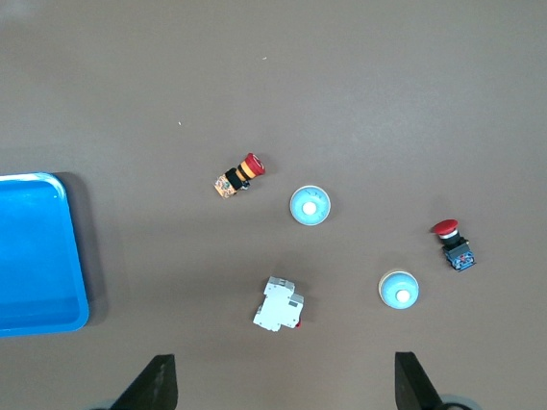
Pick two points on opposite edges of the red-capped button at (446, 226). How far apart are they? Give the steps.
Physical size ≈ 3.8 cm
Edges: (434, 231), (458, 223)
Size in pixels = √((458 − 434)² + (231 − 223)²) = 25 px
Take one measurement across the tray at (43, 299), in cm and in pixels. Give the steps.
Physical size ≈ 26.4 cm
Edges: (44, 173), (44, 333)
Size in pixels = 333 − 173 = 160 px
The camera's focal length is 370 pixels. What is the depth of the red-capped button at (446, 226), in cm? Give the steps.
Distance from the camera = focal length × physical size / size in pixels = 370 × 3.8 / 25 = 56.2 cm
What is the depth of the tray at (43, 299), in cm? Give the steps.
Distance from the camera = focal length × physical size / size in pixels = 370 × 26.4 / 160 = 61.0 cm
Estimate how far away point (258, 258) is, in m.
0.620
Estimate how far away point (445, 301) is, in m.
0.625
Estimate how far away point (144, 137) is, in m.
0.591
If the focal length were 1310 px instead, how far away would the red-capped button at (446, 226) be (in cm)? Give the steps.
Distance from the camera = focal length × physical size / size in pixels = 1310 × 3.8 / 25 = 199.1 cm
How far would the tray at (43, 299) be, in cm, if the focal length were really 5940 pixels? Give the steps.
Distance from the camera = focal length × physical size / size in pixels = 5940 × 26.4 / 160 = 980.1 cm
